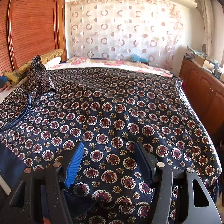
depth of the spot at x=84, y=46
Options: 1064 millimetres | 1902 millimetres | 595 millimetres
1902 millimetres
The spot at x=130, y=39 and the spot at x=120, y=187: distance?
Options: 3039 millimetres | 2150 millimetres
2150 millimetres
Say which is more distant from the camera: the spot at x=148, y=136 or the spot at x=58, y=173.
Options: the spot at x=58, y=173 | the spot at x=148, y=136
the spot at x=148, y=136
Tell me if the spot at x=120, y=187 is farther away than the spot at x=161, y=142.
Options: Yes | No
No
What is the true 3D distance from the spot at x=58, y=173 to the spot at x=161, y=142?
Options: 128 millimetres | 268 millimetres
128 millimetres
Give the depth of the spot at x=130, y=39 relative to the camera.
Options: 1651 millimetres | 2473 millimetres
1651 millimetres
